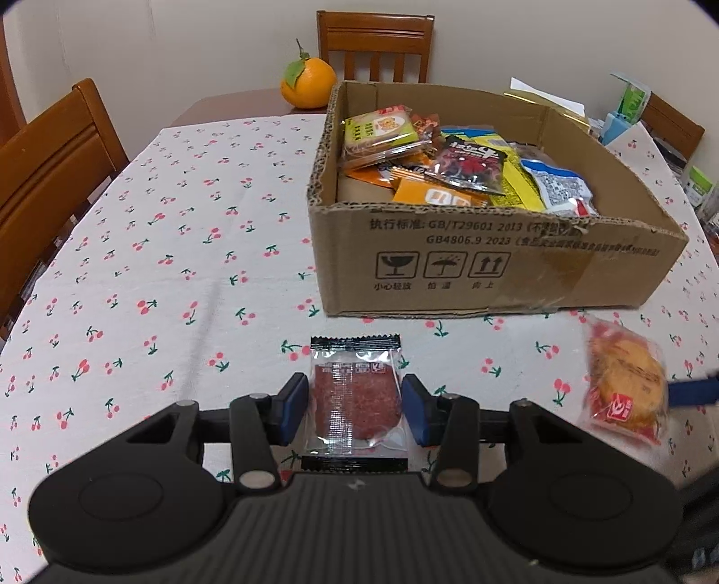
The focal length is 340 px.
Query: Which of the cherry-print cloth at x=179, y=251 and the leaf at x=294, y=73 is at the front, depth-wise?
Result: The cherry-print cloth
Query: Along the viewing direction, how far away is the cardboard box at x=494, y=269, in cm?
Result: Approx. 16.1 cm
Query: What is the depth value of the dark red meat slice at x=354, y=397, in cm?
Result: Approx. 14.8 cm
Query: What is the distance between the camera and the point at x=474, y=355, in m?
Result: Approx. 0.178 m
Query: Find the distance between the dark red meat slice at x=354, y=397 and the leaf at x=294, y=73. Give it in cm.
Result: Approx. 41.8 cm
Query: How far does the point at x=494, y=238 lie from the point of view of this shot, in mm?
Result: Approx. 145 mm
